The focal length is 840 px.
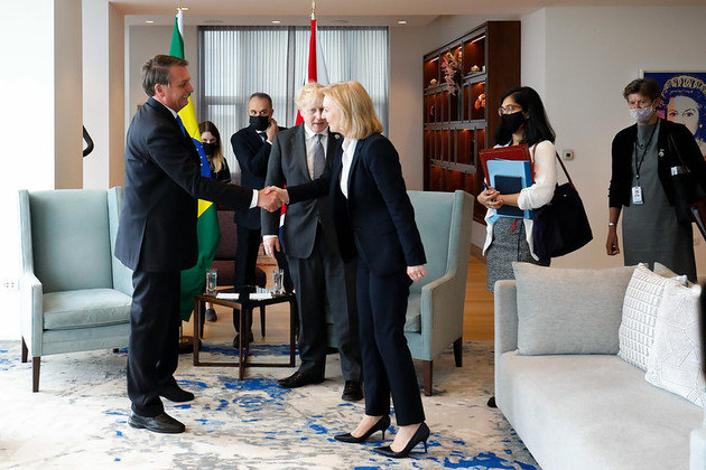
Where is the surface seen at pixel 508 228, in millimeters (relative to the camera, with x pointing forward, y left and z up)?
(3908, -726, 29)

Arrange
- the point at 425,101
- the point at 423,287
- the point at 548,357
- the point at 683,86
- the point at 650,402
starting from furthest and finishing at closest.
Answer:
the point at 425,101 > the point at 683,86 > the point at 423,287 > the point at 548,357 > the point at 650,402

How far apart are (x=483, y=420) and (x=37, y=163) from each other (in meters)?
3.42

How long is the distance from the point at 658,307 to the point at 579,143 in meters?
4.87

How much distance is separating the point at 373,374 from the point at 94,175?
203 inches

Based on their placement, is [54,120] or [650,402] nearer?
[650,402]

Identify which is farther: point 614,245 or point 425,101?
point 425,101

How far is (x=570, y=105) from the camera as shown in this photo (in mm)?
7676

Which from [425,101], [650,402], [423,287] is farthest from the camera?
[425,101]

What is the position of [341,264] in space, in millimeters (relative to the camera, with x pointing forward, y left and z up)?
(4340, 61, -154)

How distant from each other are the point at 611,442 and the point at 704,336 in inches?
67.8

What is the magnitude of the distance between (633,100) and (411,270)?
221cm

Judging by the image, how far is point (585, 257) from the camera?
304 inches

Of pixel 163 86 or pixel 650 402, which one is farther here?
pixel 163 86

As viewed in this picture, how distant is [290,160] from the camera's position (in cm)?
435

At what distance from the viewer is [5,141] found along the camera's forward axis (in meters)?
5.47

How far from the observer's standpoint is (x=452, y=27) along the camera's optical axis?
11.0 meters

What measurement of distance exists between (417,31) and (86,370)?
9147mm

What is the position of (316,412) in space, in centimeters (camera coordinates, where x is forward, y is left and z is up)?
(397, 17, -84)

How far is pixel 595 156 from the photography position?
305 inches

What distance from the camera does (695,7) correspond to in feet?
24.8

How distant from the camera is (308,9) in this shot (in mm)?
7812

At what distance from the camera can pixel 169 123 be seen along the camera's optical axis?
3.60m
